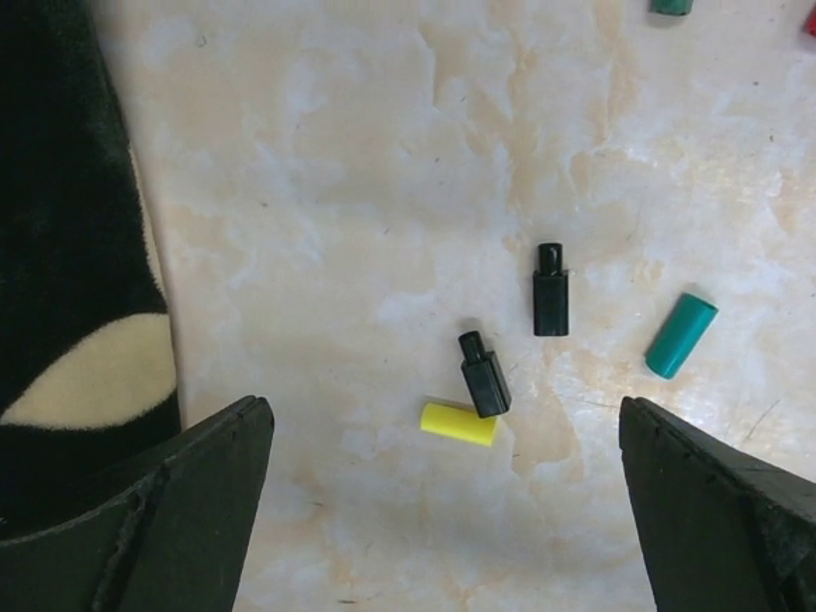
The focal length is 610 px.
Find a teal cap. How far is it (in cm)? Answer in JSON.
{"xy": [680, 334], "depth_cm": 21.8}
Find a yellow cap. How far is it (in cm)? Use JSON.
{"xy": [459, 424], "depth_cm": 24.7}
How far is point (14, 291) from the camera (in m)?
0.205
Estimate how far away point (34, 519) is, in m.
0.076
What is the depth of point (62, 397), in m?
0.219
